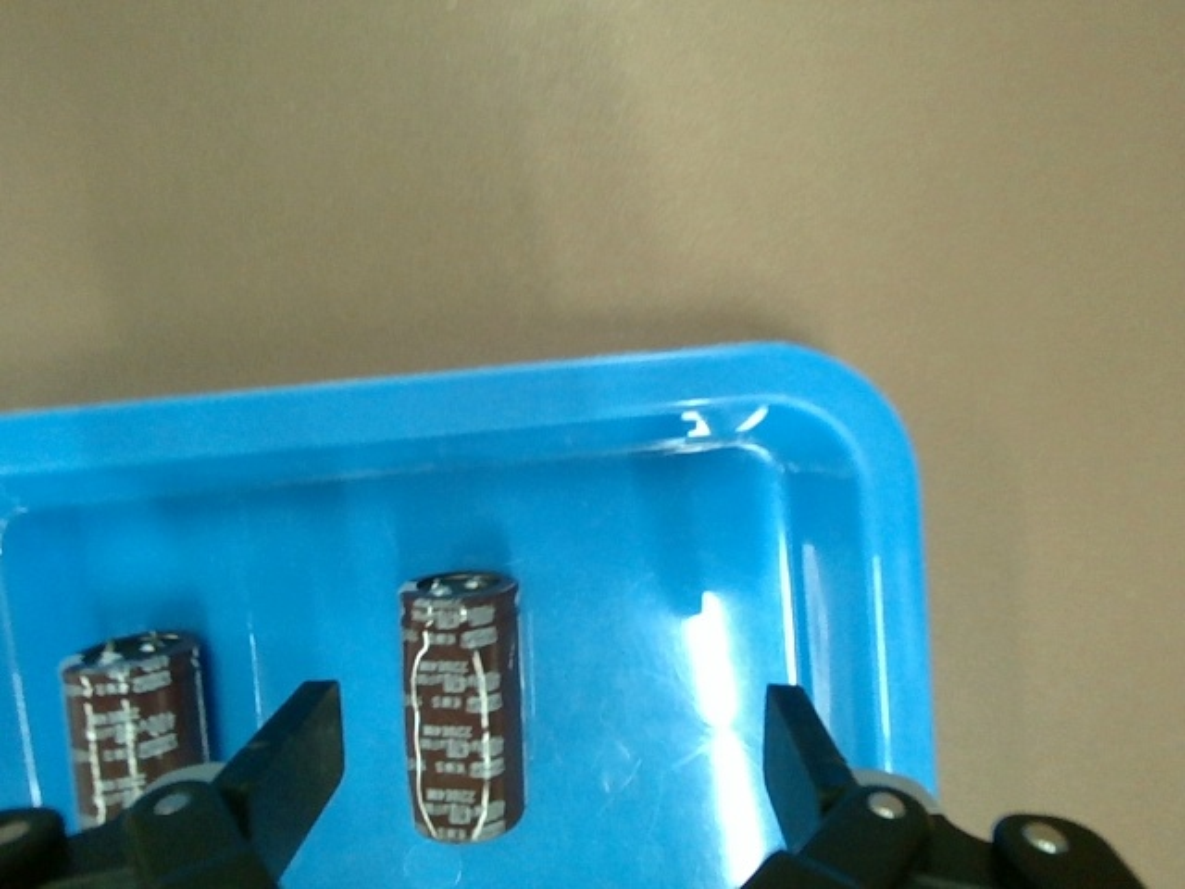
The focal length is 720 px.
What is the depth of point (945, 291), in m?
0.194
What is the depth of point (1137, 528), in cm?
20.1
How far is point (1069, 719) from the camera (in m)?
0.205
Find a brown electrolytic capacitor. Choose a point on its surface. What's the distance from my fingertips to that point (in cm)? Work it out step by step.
Where the fingertips would meet: at (553, 723), depth ≈ 16.4 cm
Brown electrolytic capacitor: at (463, 702), depth ≈ 16.3 cm
Ahead = object depth - fingertip depth = 16.3 - 16.4 = -0.1 cm
Right of the fingertips ≈ -2.0 cm
Down from the fingertips ≈ -0.5 cm
Straight-line distance = √(ahead² + right² + down²) = √((-0.1)² + (-2.0)² + (-0.5)²) = 2.1 cm
